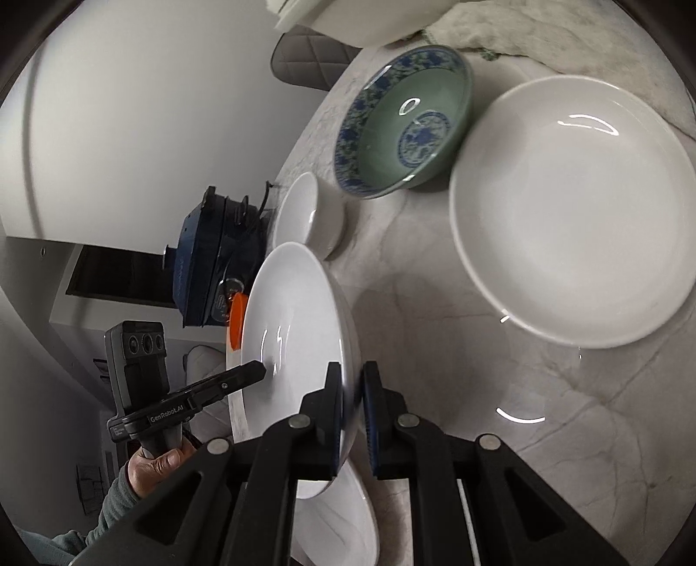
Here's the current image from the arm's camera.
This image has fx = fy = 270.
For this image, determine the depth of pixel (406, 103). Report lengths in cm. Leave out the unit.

18.7

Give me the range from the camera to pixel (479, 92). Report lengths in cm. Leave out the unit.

14.2

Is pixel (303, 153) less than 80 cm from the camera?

yes

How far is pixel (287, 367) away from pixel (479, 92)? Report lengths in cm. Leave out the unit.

27.5

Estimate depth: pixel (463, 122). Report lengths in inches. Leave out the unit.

4.7

